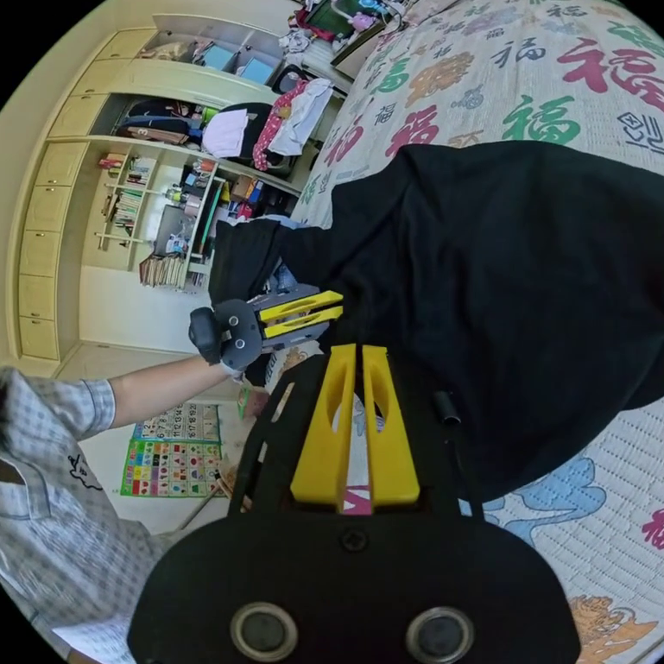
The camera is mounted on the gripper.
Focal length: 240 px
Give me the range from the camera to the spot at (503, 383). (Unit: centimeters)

Depth: 14.0 cm.

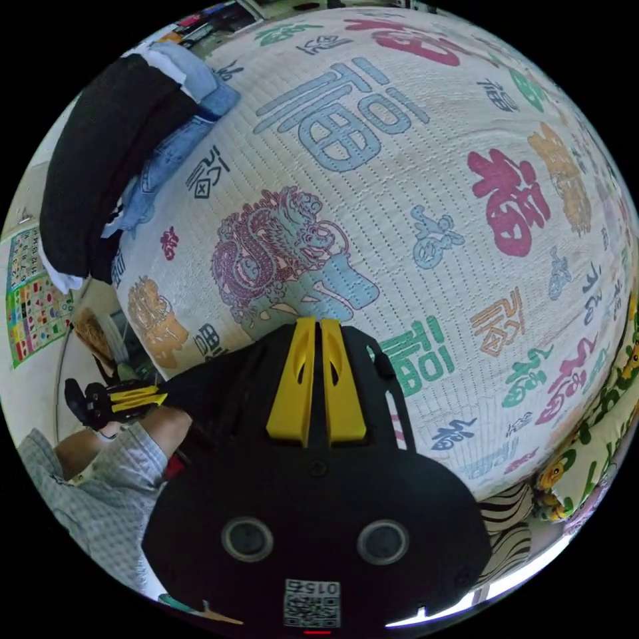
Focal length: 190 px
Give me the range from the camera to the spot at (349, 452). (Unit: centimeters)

Depth: 4.9 cm.

